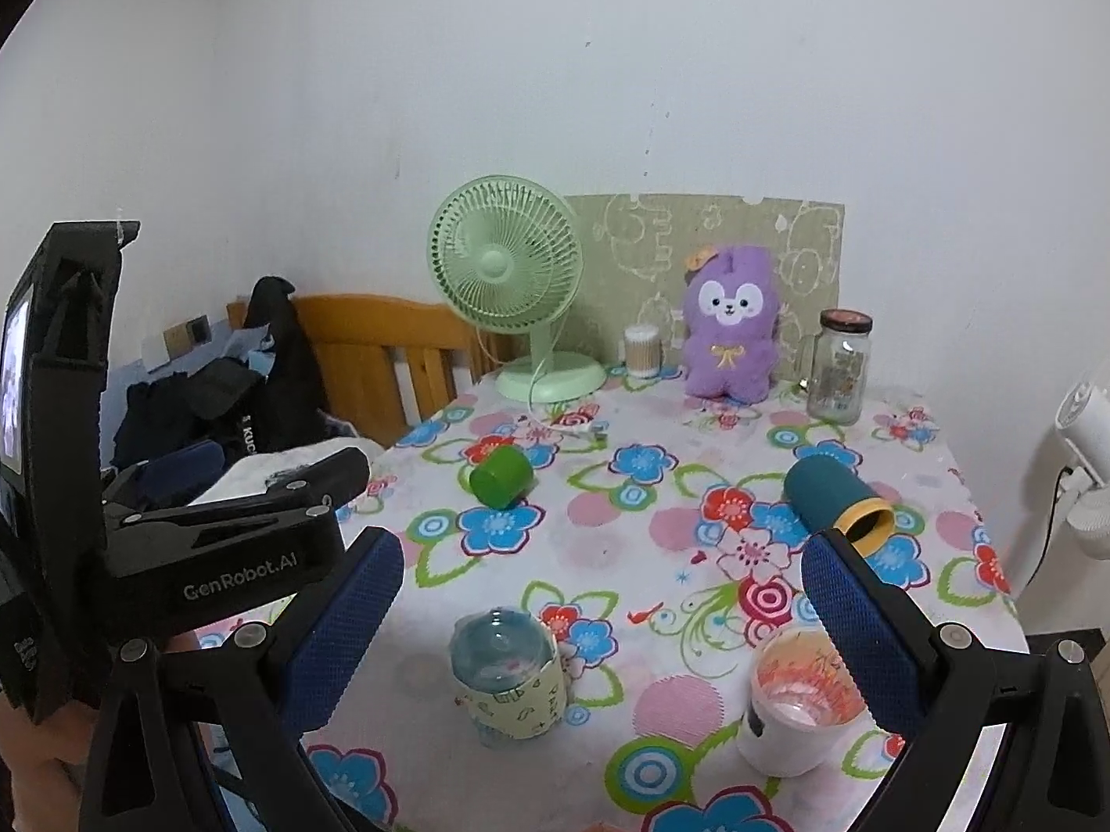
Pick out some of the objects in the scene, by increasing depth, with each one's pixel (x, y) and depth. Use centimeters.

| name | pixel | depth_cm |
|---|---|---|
| glass jar | [507, 666] | 23.0 |
| white cup | [804, 701] | 23.9 |
| green cup | [824, 492] | 39.1 |
| green cup | [506, 474] | 46.4 |
| glass jar | [836, 359] | 56.9 |
| green electric fan | [505, 252] | 58.0 |
| purple plush toy | [731, 302] | 65.1 |
| cotton swab container | [641, 342] | 75.2 |
| wooden chair | [353, 338] | 97.4 |

